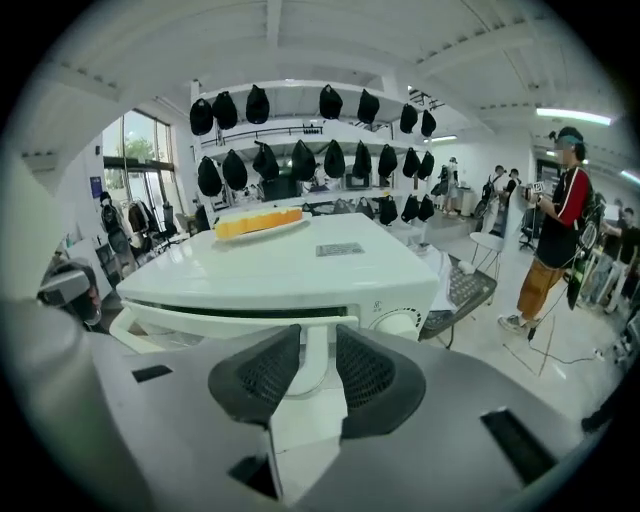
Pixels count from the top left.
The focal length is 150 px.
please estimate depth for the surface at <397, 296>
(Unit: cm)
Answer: Roughly 10.9 centimeters.
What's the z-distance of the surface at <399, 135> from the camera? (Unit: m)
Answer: It's roughly 1.499 meters from the lens.
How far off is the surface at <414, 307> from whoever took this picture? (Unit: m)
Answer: 0.115 meters or so.
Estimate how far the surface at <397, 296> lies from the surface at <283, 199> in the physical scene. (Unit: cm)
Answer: The distance is about 112.0 centimeters.
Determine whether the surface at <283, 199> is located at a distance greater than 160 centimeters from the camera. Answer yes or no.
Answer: no
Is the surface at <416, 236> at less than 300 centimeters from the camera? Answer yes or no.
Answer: yes
